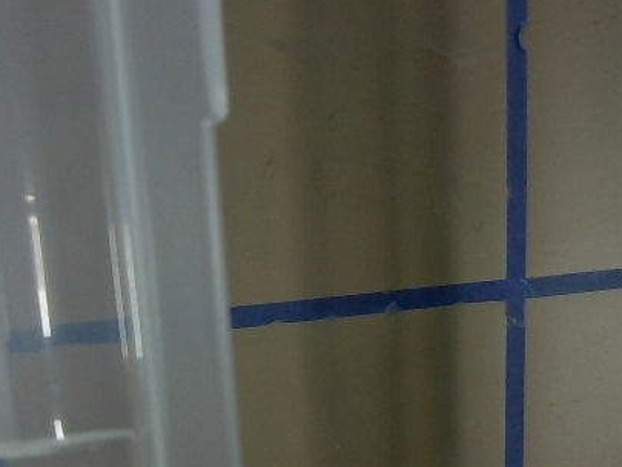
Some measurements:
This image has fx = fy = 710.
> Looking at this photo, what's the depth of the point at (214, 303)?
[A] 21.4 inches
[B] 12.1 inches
B
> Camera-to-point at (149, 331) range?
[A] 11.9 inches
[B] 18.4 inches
A
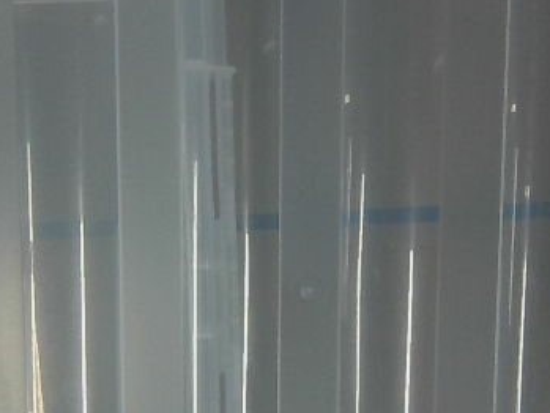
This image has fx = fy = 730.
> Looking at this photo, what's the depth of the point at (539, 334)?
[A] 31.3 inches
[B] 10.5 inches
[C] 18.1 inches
C
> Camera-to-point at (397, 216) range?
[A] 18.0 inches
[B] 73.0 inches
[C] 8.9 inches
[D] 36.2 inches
A
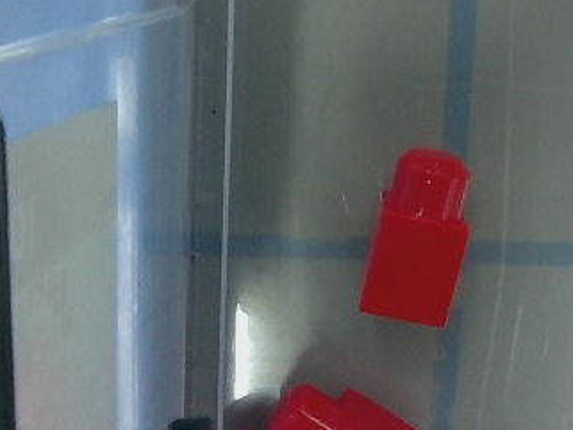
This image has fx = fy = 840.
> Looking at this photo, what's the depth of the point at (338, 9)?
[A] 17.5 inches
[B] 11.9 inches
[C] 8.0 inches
B
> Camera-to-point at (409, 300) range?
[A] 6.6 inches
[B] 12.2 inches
B
